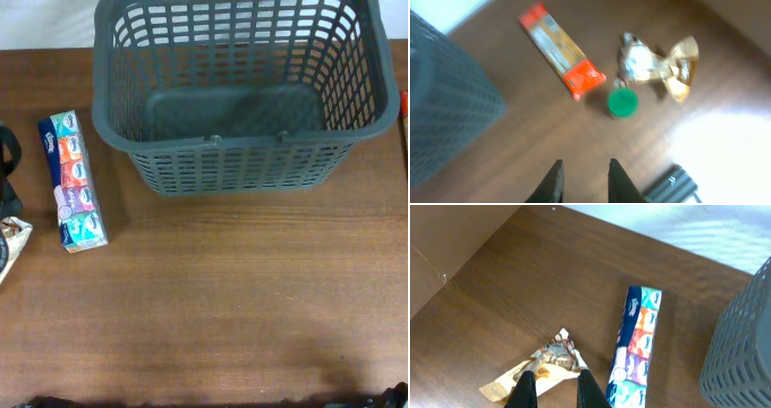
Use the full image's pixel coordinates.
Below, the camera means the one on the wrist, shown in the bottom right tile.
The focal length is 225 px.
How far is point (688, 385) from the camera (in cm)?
46.0
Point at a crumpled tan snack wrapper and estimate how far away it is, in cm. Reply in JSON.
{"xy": [547, 362], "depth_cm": 46.0}
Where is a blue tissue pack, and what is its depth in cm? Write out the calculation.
Location: (635, 348)
Edge pixels: (615, 348), (651, 353)
Size in the image = sqrt((651 - 615)^2 + (353 - 348)^2) = 36 px
Actual size ≈ 7.0 cm
Depth = focal length * actual size / size in the image = 225 * 7.0 / 36 = 43.8 cm
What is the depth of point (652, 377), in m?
0.474
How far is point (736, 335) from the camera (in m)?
0.345
